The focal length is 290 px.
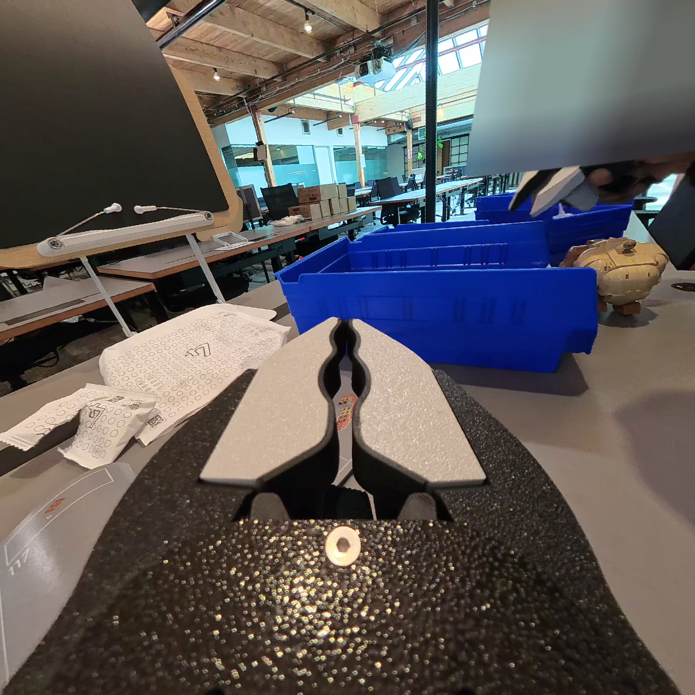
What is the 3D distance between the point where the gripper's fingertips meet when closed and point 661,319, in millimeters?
398

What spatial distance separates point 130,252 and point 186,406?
7.811 feet

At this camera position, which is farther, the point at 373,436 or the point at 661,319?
the point at 661,319

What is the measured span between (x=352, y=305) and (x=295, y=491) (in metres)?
0.245

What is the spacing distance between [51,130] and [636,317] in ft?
2.364

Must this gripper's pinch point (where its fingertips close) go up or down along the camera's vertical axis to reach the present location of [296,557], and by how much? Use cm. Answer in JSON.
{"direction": "down", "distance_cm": 4.5}

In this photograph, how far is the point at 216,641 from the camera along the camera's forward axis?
3.9 centimetres

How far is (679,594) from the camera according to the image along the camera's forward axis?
130mm

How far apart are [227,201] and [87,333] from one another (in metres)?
1.277

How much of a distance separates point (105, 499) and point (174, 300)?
87.00 inches

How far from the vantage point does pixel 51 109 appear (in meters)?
0.346

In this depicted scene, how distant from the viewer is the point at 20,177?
32.7cm

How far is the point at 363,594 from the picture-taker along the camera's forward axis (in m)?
0.043

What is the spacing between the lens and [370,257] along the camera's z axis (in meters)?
0.472

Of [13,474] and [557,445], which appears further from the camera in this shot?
[13,474]

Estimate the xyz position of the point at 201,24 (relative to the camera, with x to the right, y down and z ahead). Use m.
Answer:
(-2.144, -4.759, 4.290)

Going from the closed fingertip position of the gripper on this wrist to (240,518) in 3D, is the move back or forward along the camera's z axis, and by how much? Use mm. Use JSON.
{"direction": "back", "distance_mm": 85}

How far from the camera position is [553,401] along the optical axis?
0.240 metres

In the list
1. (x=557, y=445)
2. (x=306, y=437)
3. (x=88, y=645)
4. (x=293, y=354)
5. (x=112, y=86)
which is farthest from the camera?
(x=112, y=86)

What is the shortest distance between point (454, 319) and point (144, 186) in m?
0.454

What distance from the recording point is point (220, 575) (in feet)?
0.149

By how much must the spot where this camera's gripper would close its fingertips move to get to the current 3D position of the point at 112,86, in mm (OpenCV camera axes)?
(-312, -335, 245)

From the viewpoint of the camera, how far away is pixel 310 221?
2.578 m

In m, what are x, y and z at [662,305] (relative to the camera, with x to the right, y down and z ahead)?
(0.381, -0.051, 0.352)

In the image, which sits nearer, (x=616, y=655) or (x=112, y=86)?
(x=616, y=655)

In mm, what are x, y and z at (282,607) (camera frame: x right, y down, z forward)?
(-9, 38, 42)

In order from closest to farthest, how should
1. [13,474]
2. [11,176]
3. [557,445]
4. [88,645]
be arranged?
[88,645] < [557,445] < [13,474] < [11,176]
